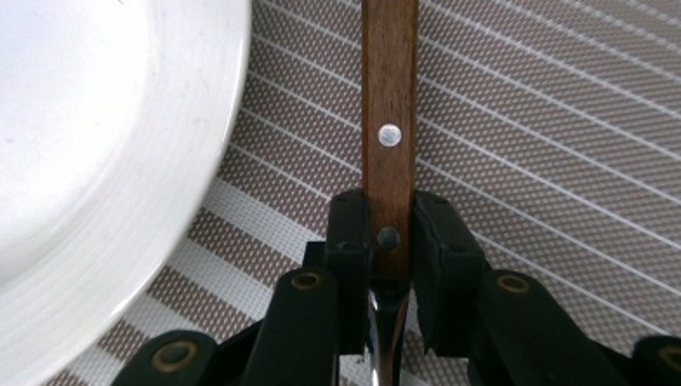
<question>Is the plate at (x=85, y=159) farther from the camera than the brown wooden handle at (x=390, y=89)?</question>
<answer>yes</answer>
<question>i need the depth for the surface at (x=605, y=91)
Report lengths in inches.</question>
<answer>4.9 inches</answer>
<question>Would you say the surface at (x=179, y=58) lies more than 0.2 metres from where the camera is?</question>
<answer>no</answer>
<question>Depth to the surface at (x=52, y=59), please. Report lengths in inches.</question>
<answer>5.4 inches</answer>
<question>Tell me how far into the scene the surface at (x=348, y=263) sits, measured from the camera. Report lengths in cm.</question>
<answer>7.1 centimetres</answer>
